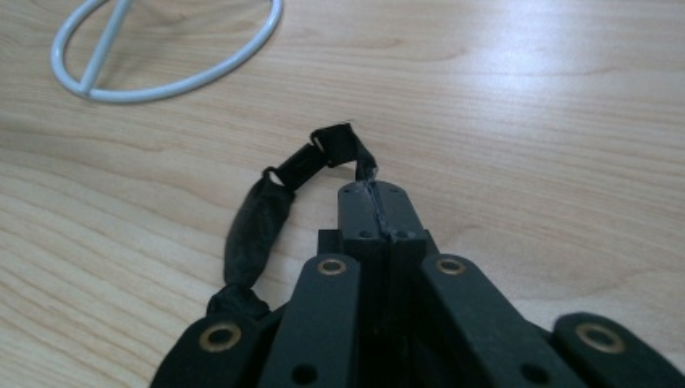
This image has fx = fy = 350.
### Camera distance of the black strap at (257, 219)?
About 12.0cm from the camera.

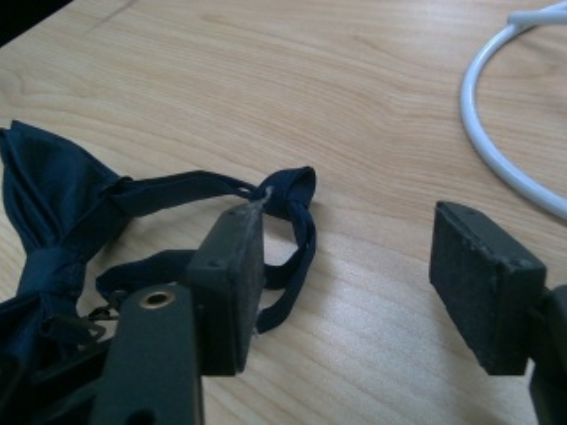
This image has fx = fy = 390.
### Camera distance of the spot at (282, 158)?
About 16.1cm from the camera.

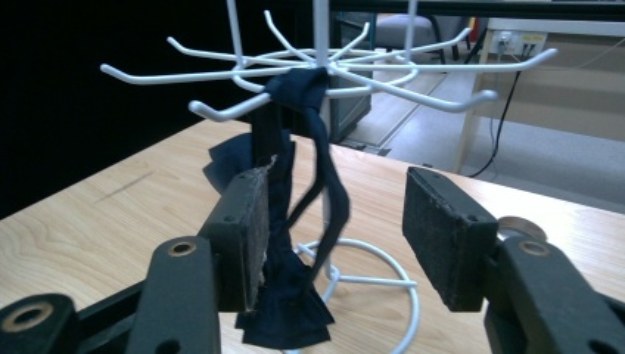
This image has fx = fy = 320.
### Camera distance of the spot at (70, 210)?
About 40.7cm from the camera.

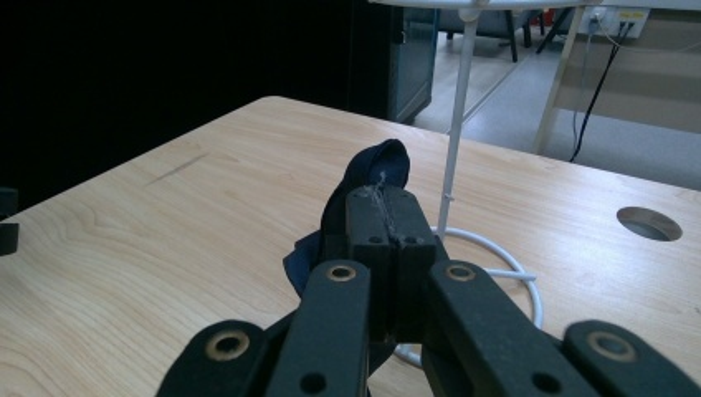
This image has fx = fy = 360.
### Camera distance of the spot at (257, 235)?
About 33.3cm from the camera.

